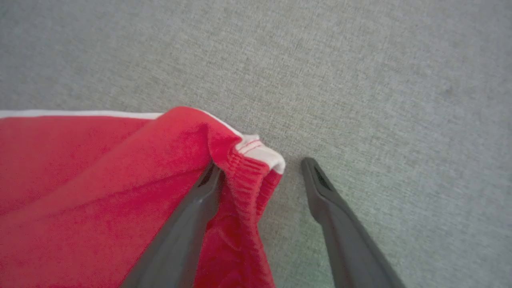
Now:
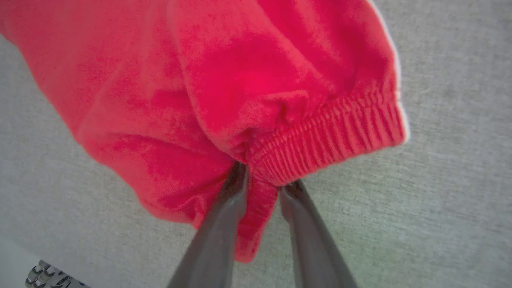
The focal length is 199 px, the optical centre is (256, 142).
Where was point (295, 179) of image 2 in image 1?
moved
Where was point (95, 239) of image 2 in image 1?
out of view
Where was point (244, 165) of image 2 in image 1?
moved
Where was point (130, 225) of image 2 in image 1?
out of view
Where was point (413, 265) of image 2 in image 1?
out of view
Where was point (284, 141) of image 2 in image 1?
moved
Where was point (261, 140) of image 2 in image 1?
moved
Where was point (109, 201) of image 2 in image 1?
out of view
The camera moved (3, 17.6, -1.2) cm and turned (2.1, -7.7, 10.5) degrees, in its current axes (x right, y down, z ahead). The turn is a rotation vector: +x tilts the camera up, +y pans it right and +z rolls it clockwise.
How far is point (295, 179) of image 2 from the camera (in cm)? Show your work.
In image 1: it moved, so can't triangulate
Depth by eye ≈ 8.5 cm
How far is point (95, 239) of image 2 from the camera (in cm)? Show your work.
In image 1: out of view, so can't triangulate
Depth by eye ≈ 13.0 cm
